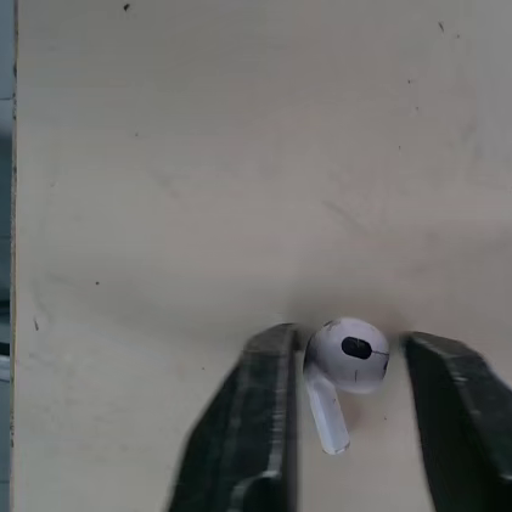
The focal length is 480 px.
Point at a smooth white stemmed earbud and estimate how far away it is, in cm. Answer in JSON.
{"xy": [345, 356], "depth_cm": 9.5}
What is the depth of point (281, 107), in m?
0.09
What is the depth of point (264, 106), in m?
0.09
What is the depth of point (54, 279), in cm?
10.2
